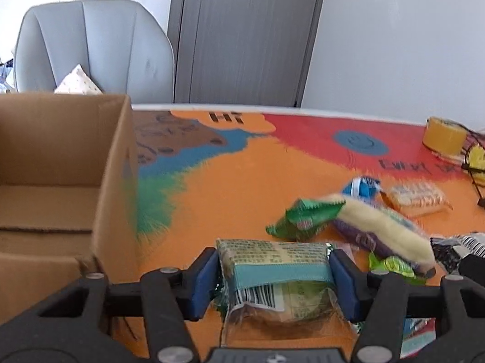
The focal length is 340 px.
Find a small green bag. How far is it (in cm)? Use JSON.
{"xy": [306, 219], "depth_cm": 26.6}
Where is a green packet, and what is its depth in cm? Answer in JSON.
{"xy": [274, 258], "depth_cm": 13.2}
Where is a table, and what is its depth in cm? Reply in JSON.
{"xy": [233, 184], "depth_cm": 35.4}
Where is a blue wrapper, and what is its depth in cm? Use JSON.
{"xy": [362, 186], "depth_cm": 34.2}
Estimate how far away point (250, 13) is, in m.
1.727
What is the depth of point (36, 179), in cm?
26.7
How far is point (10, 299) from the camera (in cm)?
10.7
